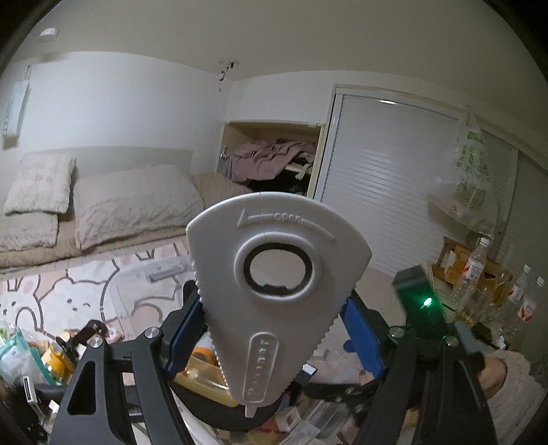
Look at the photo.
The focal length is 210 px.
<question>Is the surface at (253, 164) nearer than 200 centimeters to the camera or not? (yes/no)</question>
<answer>yes</answer>
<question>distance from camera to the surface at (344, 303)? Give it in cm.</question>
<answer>9.7 centimeters</answer>
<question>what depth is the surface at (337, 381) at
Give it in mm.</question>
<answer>362 millimeters</answer>
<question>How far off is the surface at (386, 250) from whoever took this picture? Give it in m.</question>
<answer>0.874 meters</answer>
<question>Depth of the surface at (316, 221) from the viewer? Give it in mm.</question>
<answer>89 millimeters</answer>
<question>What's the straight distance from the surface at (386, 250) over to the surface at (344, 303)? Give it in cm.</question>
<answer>92.3 centimeters</answer>
